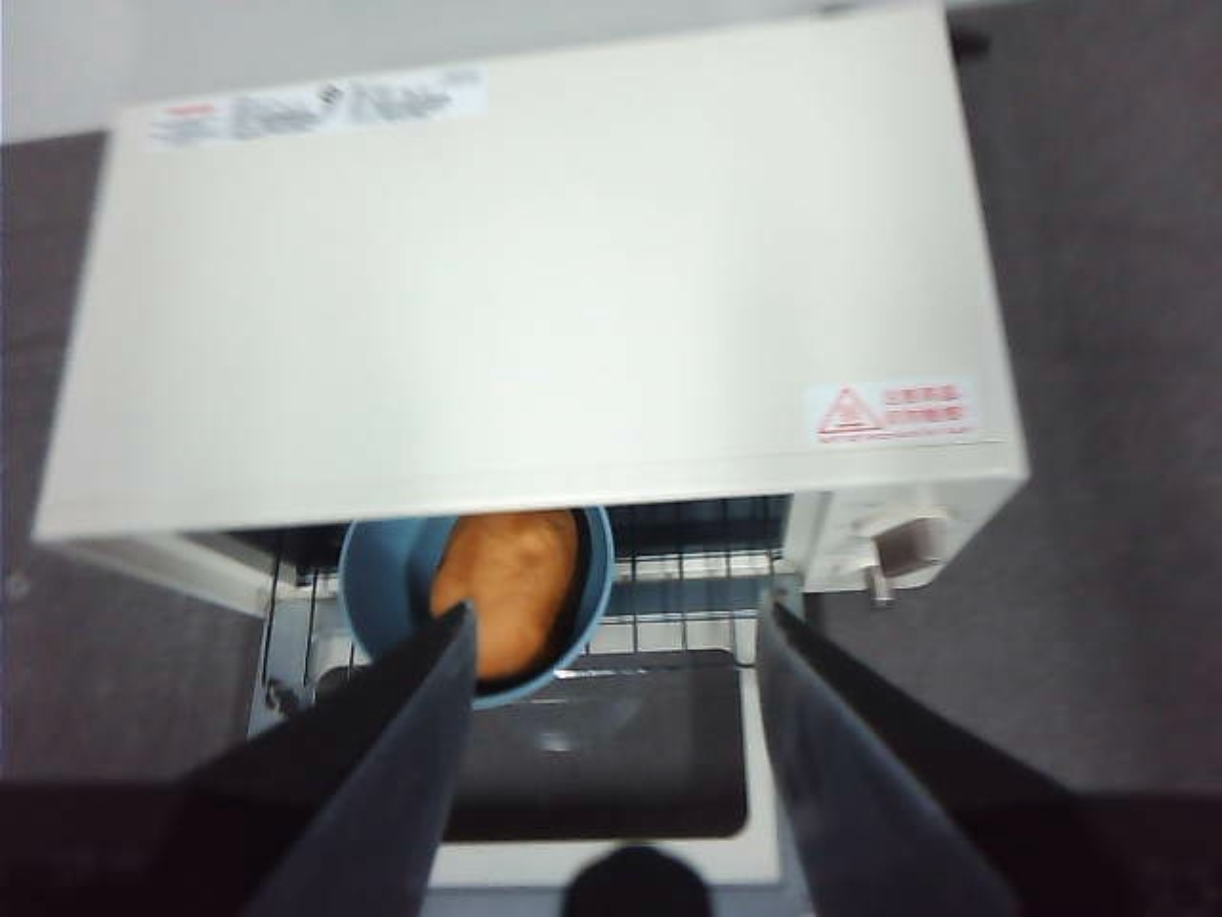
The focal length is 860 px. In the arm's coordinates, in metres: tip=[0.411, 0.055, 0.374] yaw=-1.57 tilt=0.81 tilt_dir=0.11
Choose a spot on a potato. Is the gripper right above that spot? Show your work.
Potato: pixel (508, 583)
Where the gripper would land: (691, 790)
Gap right in the picture ≈ -0.071 m
Gap up in the picture ≈ 0.071 m
Picture right, in the arm's axes = (cos(yaw), sin(yaw)) = (cos(-1.57), sin(-1.57)) = (0.001, -1.000)
Picture up, in the arm's axes = (-sin(yaw), cos(yaw)) = (1.000, 0.001)
Move = gap right × picture right + gap up × picture up = -0.071 × (0.001, -1.000) + 0.071 × (1.000, 0.001) = (0.071, 0.071) m
Goal = tip + move = (0.411, 0.055) + (0.071, 0.071) = (0.482, 0.126) m
Length of the move = √(0.071² + 0.071²) = 0.100 m
Lined up (within 0.02 m)? 0.100 ≥ 0.02, so no
